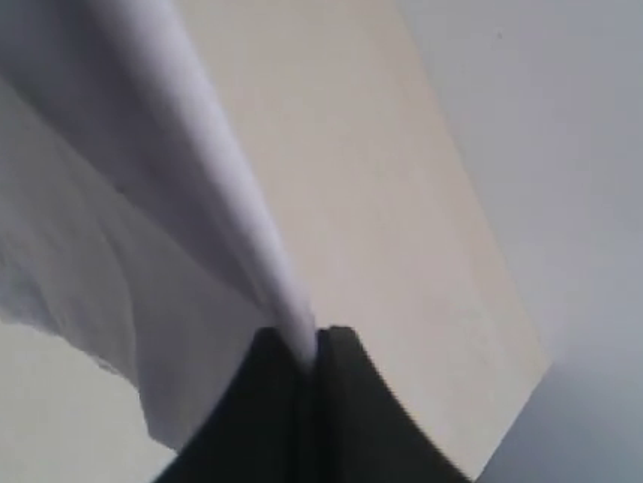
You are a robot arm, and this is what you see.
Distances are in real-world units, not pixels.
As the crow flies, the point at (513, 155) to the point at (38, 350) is 37.0 centimetres.
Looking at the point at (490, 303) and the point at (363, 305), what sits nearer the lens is the point at (363, 305).
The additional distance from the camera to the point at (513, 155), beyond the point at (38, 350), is 16.6 centimetres.
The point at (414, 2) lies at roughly 55.4 centimetres from the camera.
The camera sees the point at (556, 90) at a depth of 51.3 centimetres.
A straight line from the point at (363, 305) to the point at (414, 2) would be 23.6 centimetres long.
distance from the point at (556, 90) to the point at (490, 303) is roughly 23.6 centimetres
